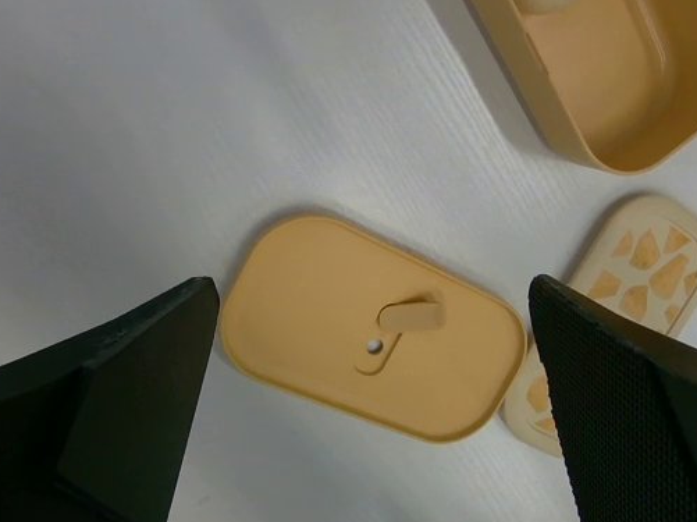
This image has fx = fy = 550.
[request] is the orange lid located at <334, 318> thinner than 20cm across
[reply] Yes
